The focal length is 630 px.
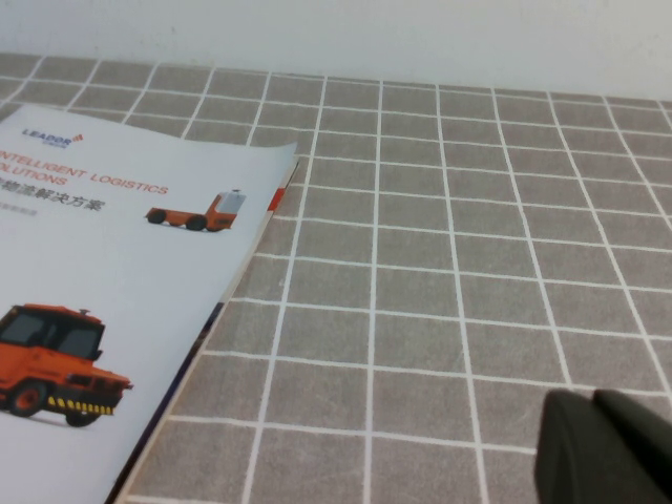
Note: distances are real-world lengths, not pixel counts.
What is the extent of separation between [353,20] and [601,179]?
23.5 centimetres

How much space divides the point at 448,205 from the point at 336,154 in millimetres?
94

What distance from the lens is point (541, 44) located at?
53.5 centimetres

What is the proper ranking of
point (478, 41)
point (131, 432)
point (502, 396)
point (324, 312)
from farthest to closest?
point (478, 41)
point (324, 312)
point (502, 396)
point (131, 432)

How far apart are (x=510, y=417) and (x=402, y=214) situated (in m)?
0.160

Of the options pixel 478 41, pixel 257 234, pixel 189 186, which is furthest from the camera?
pixel 478 41

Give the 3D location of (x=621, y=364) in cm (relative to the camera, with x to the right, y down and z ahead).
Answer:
(14.5, 5.0, 32.7)

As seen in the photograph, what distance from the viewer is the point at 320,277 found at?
36.1 cm

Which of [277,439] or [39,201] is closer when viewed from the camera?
[277,439]

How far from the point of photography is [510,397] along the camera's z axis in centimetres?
30.6

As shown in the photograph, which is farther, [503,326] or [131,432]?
[503,326]

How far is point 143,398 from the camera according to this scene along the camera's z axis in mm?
290

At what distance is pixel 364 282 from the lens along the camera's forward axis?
36.1 cm

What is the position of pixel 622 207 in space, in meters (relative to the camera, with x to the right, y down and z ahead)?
(0.195, -0.040, 0.436)

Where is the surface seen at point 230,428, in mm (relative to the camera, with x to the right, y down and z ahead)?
(-46, 72, 282)

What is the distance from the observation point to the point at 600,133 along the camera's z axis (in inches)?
20.18

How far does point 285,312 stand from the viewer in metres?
0.339

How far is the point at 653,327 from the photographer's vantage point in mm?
349

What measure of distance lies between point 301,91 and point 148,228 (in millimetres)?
213

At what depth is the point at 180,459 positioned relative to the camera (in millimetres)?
270

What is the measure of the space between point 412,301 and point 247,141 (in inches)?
7.71

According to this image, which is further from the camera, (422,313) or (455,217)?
(455,217)

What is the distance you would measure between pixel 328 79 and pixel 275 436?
0.363 meters
